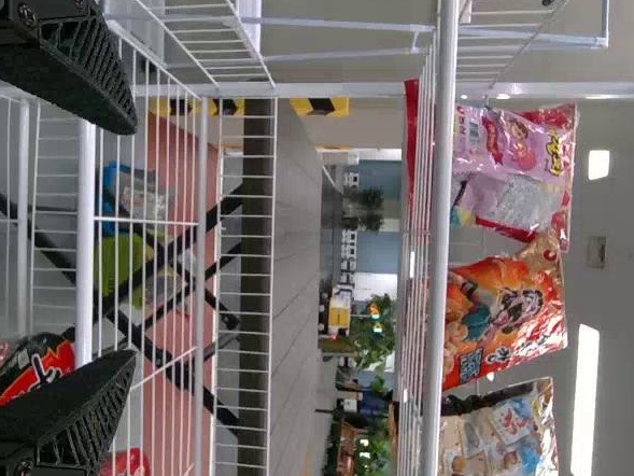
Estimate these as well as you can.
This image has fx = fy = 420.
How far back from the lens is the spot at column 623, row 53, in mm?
1486
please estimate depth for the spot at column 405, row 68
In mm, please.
1565
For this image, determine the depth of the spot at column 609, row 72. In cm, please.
149.6
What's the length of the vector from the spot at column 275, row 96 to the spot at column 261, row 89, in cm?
2.0
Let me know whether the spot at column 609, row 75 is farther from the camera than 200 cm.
nope
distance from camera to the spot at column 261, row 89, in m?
0.554
